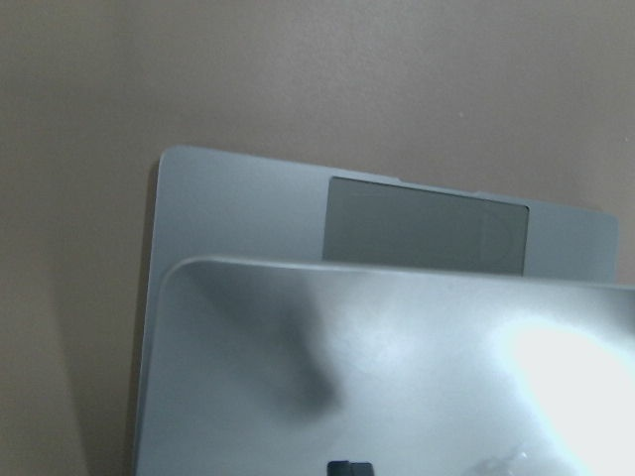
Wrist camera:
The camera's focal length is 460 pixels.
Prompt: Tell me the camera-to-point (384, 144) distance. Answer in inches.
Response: 9.9 inches

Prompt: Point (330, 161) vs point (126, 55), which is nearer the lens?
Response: Point (126, 55)

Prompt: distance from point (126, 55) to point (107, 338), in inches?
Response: 5.0 inches

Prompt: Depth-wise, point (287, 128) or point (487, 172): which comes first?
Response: Point (287, 128)

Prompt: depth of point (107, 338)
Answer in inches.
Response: 8.2 inches

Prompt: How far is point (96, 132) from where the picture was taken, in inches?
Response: 8.0 inches

